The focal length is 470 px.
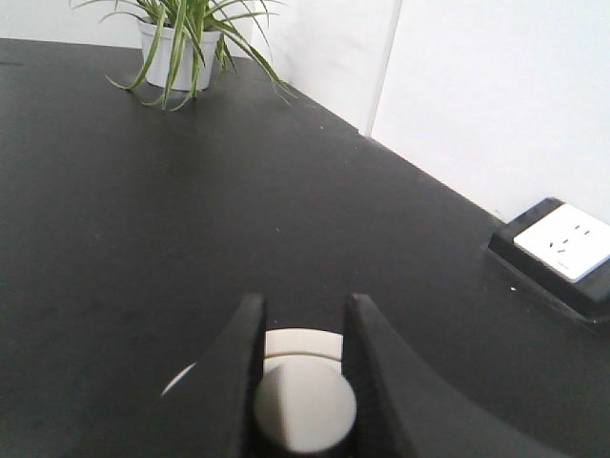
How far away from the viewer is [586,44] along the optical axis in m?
0.56

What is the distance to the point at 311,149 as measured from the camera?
0.84 meters

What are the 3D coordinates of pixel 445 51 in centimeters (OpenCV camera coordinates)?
(22.7, -26.5, 76.6)

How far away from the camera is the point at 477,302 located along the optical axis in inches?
19.39

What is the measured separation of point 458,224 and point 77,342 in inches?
19.32

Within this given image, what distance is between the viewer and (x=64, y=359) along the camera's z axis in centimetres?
34.7

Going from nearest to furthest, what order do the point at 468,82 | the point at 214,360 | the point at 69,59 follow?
the point at 214,360
the point at 468,82
the point at 69,59

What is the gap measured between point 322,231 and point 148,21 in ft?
2.42

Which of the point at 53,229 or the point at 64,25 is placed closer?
the point at 53,229

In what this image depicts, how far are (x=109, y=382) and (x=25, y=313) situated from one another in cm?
10.5

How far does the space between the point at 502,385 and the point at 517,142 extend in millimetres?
382

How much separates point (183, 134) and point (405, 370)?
77.2 centimetres

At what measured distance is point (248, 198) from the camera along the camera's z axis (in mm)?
626

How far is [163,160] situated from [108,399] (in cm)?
42.8

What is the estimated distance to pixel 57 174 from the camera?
60.5cm

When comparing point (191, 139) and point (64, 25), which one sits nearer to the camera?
point (191, 139)

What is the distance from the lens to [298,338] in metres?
0.14

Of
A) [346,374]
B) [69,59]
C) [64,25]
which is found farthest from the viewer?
[64,25]

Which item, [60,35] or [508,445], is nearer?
[508,445]

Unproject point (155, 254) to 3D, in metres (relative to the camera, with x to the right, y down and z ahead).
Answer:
(-0.153, 0.041, 0.481)

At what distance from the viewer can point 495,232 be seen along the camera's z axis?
23.52 inches

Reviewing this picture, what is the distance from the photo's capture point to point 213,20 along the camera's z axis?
1.03 meters

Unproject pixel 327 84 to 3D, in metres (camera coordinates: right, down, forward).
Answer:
(0.053, -0.309, 1.116)
